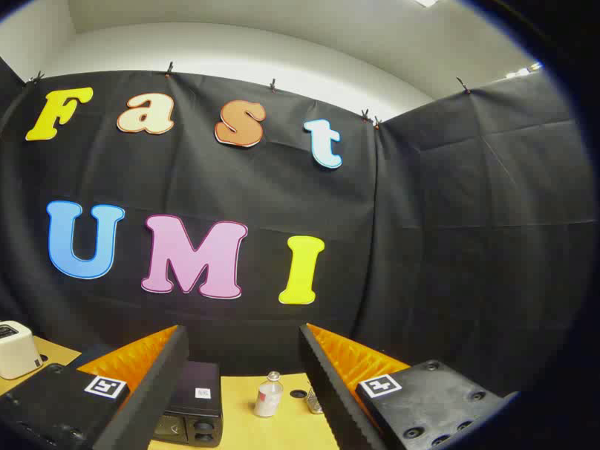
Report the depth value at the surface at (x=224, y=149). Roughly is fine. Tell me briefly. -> The depth of the surface at (x=224, y=149) is 0.88 m.
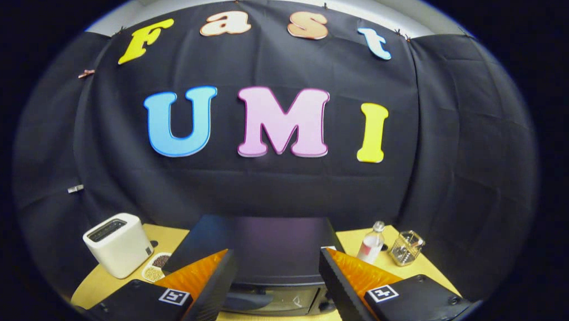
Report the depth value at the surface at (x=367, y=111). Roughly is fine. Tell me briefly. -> The depth of the surface at (x=367, y=111) is 0.80 m.
